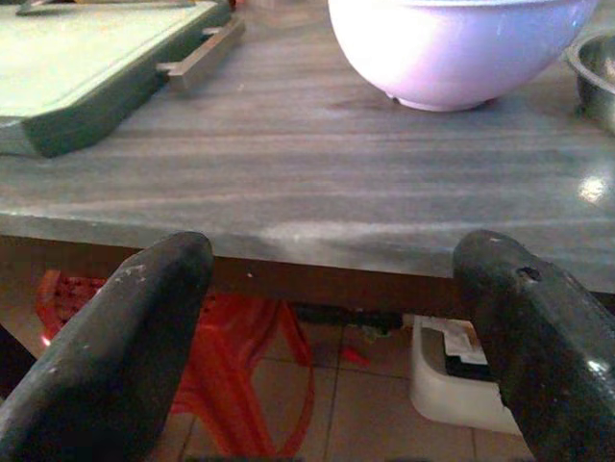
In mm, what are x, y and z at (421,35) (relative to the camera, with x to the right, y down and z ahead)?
(50, -88, 175)

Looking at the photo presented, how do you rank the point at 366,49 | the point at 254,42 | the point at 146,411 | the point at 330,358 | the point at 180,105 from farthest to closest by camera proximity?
the point at 330,358
the point at 254,42
the point at 180,105
the point at 366,49
the point at 146,411

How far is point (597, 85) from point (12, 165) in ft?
0.945

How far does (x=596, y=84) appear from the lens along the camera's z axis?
0.178 metres

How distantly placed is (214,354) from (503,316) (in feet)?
1.315

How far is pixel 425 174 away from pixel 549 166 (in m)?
0.056

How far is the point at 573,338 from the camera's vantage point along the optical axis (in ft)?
0.199

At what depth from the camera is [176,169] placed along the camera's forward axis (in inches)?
7.50

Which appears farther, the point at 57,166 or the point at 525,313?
the point at 57,166

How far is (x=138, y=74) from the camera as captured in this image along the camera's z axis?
0.258 m

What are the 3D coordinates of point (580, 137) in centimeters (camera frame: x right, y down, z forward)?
(13.6, -4.7, 19.5)

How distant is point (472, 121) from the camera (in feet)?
0.695

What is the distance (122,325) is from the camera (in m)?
0.061

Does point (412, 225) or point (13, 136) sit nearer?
point (412, 225)

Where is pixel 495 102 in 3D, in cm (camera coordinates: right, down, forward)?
(10.8, -7.5, 22.8)

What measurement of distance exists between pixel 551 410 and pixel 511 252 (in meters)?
0.031

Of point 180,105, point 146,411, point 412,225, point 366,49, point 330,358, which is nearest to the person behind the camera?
point 146,411

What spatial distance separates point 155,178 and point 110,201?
0.90 inches

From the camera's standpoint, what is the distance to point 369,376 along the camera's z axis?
0.852 m

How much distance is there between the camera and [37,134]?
0.664 feet

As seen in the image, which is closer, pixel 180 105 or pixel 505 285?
pixel 505 285

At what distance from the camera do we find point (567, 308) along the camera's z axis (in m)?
0.065

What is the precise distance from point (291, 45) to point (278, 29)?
2.21 inches
